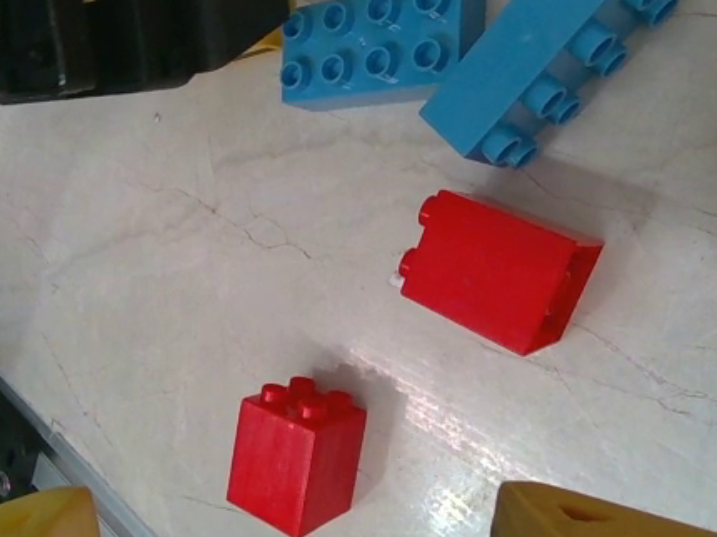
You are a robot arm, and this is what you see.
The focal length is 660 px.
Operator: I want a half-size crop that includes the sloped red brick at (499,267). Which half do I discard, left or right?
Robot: Left.
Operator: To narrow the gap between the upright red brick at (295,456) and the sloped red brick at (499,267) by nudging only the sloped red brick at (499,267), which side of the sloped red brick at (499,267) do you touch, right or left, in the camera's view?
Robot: Right.
